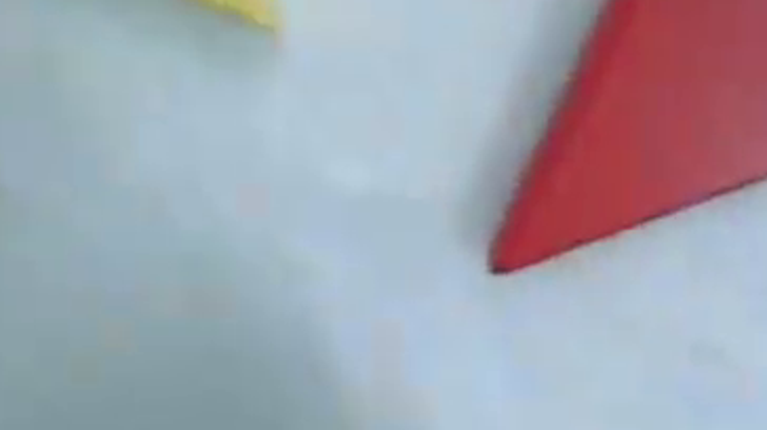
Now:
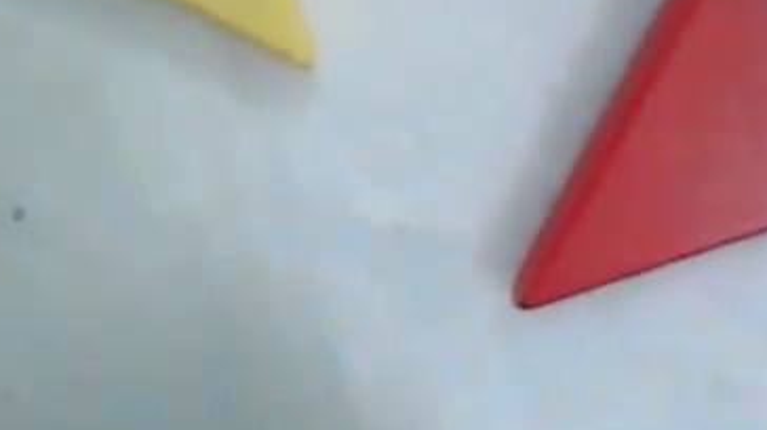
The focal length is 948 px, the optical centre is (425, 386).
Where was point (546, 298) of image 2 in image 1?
[521, 262]
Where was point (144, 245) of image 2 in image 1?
[119, 223]
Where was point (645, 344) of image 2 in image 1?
[626, 308]
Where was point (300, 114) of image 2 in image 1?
[268, 86]
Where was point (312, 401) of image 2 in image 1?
[294, 375]
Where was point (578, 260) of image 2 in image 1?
[551, 223]
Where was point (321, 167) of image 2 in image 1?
[292, 138]
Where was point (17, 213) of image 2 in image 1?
out of view
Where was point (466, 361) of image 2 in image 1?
[446, 330]
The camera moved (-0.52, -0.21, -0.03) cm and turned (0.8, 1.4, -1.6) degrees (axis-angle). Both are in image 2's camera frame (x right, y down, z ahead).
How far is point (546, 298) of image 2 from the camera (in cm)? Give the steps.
Same point in image 1: (521, 262)
Lens distortion: small
Without the rotation = (521, 262) rotated by (-0.8, -1.4, 1.6) degrees = (501, 278)
Shift in x = 501 - 546 = -45 px
Pixels from centre = 501 - 425 = 76 px
Depth = (focal length * move right - pixels from centre * move ahead) / shift = (948 * (-0.52) - 76 * (-0.03)) / (-45) = (-492.96 - (-2.28)) / (-45) = -490.68 / (-45) = 10.9 cm
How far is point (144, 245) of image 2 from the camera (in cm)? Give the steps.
Same point in image 1: (119, 223)
Lens distortion: small
Without the rotation = (119, 223) rotated by (-0.8, -1.4, 1.6) degrees = (99, 226)
Shift in x = 99 - 144 = -45 px
Pixels from centre = 99 - 425 = -326 px
Depth = (focal length * move right - pixels from centre * move ahead) / shift = (948 * (-0.52) - (-326) * (-0.03)) / (-45) = (-492.96 - 9.78) / (-45) = -502.74 / (-45) = 11.2 cm
